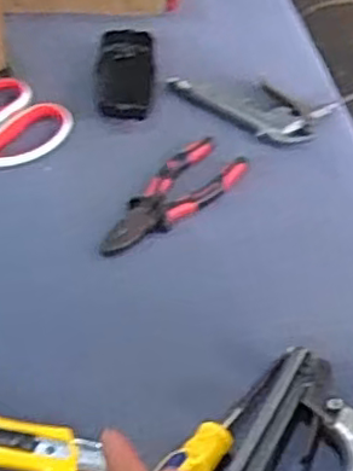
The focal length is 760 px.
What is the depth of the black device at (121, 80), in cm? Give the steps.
Edge pixels: (125, 29), (125, 121)
Physical span parallel to the image plane ≈ 8.6 cm
Span in pixels = 121 - 29 = 92 px
Depth = focal length × physical span / span in pixels = 760 × 8.6 / 92 = 71.0 cm
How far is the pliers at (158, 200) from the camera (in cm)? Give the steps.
Edge pixels: (103, 257), (242, 158)
Physical span parallel to the image plane ≈ 14.0 cm
Span in pixels = √((242 - 103)² + (257 - 158)²) = 171 px
Depth = focal length × physical span / span in pixels = 760 × 14.0 / 171 = 62.2 cm
